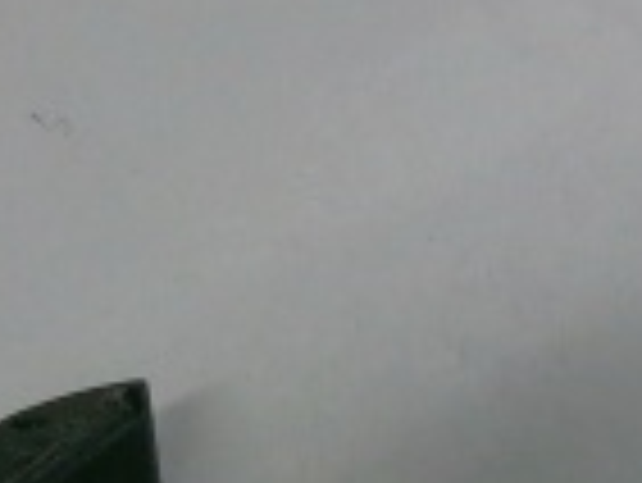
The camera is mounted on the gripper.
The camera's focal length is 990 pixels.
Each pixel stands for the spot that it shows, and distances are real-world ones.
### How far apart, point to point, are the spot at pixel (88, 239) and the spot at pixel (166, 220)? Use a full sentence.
Taking depth into account, the spot at pixel (88, 239) and the spot at pixel (166, 220) are 0.9cm apart.

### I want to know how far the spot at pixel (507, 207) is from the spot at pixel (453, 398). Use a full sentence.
Measured point to point, the spot at pixel (507, 207) and the spot at pixel (453, 398) are 2.5cm apart.

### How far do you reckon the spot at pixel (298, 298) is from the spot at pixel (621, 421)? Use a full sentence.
The straight-line distance between the spot at pixel (298, 298) and the spot at pixel (621, 421) is 4.0cm.

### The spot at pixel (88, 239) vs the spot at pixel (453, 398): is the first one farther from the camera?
yes

